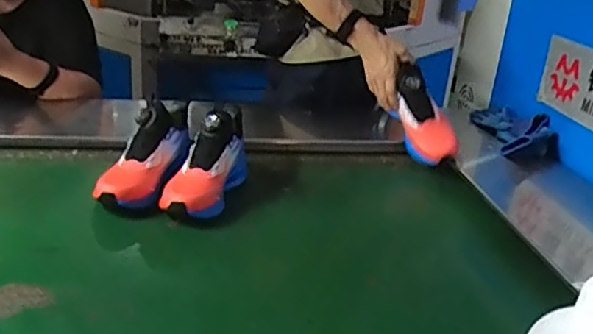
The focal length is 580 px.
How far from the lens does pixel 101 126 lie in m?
1.302

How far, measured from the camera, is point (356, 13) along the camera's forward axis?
3.668 ft

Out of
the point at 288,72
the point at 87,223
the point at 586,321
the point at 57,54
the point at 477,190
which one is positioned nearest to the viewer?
the point at 586,321

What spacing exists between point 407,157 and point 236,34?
741 mm

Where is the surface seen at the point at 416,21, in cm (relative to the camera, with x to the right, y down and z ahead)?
(40.7, -49.2, 197.5)

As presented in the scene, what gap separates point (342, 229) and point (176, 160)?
1.201 ft

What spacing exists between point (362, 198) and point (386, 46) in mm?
299

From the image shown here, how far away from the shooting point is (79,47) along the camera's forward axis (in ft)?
4.381

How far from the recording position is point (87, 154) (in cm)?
109.0

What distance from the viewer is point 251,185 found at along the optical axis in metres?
1.067

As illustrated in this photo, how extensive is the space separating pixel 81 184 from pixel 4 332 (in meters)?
0.363

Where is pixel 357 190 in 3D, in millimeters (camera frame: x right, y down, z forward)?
(122, 47, 1158)

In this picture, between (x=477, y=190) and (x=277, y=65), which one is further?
(x=277, y=65)

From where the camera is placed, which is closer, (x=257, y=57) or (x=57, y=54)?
(x=57, y=54)

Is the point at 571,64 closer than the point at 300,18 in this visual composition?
Yes

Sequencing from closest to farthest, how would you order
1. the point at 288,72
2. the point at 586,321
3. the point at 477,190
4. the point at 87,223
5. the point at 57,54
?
the point at 586,321
the point at 87,223
the point at 477,190
the point at 57,54
the point at 288,72

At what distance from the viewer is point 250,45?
5.537 feet

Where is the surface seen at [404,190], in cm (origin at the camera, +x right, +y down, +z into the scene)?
(21.1, 4.7, 114.5)

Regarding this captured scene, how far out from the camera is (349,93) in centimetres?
137.8

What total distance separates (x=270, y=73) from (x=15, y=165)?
2.344 ft

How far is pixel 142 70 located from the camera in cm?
182.2

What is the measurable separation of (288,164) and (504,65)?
1.997 feet

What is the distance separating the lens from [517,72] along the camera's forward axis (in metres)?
1.362
